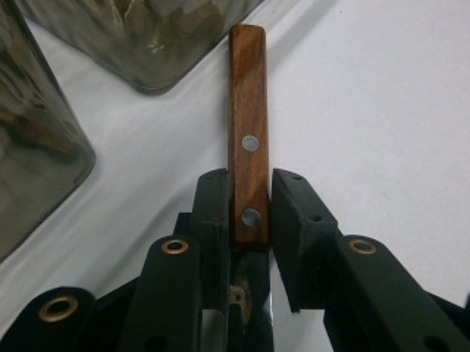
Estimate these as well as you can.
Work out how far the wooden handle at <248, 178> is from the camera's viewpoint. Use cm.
9.3 centimeters.
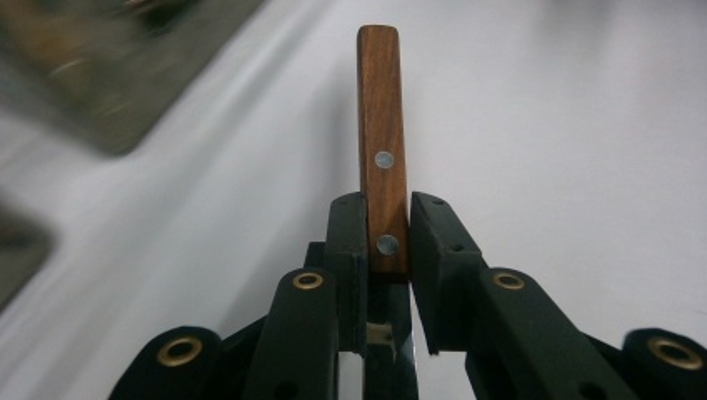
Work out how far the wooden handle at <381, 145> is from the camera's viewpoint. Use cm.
9.9 centimeters.
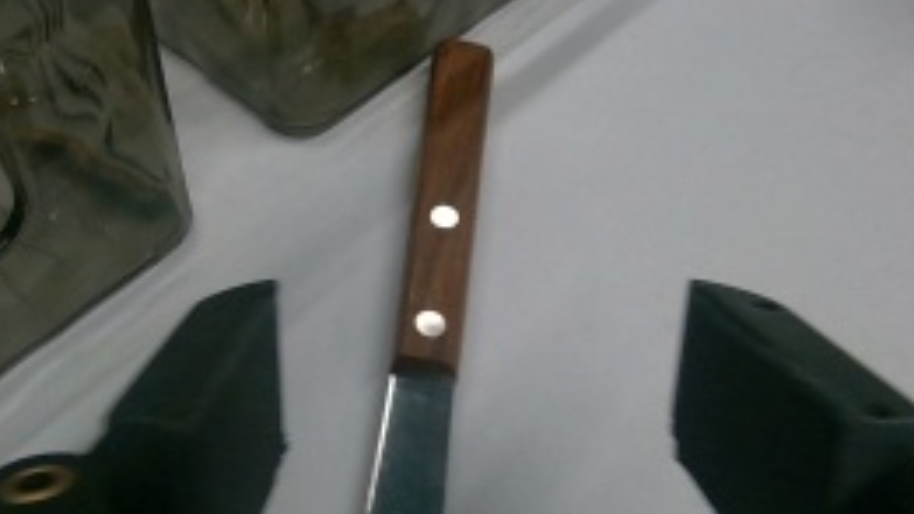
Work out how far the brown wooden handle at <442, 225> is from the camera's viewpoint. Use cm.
16.6 centimeters.
